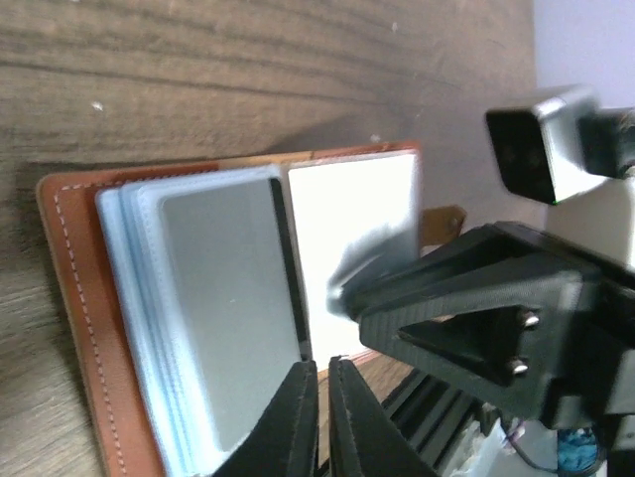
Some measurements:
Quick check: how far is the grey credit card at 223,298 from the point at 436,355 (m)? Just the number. 0.09
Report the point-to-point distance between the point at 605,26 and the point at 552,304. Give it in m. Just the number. 0.61
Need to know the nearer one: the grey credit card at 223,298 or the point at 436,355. grey credit card at 223,298
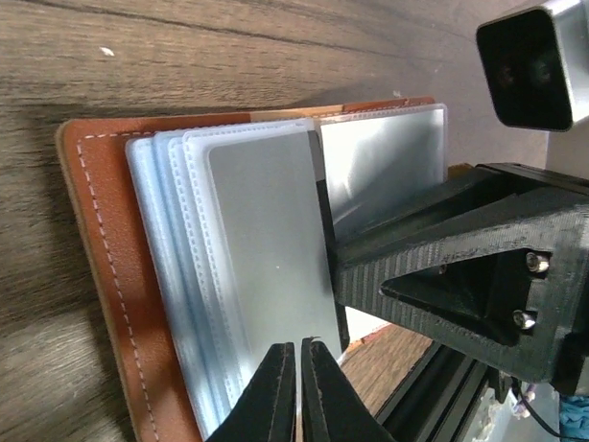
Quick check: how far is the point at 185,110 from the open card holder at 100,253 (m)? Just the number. 0.05
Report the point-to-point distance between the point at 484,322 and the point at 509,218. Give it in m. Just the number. 0.04
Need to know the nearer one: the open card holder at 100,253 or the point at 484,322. open card holder at 100,253
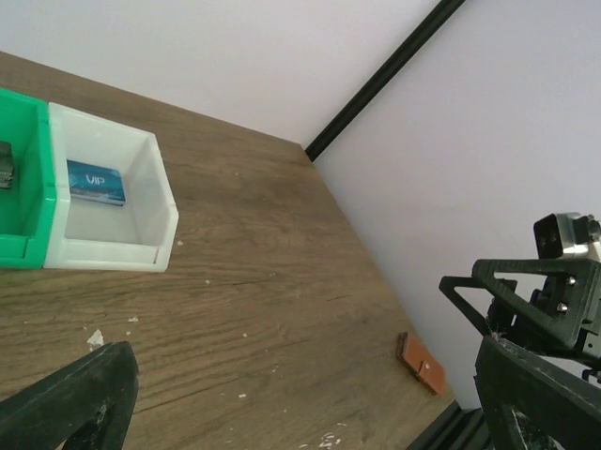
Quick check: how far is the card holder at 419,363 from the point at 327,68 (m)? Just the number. 0.65
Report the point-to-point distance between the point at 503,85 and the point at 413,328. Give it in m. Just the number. 0.54
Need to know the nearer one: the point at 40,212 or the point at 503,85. point at 40,212
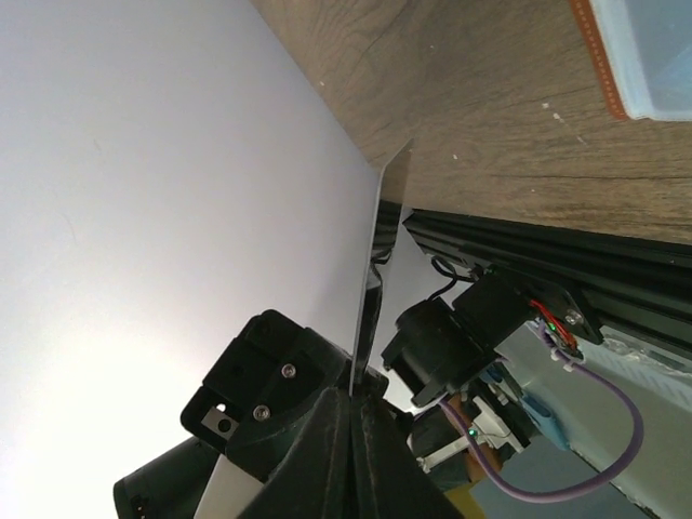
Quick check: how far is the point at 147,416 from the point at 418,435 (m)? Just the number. 1.23
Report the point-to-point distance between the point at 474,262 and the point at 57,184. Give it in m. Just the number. 0.59
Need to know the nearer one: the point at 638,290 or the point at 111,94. point at 638,290
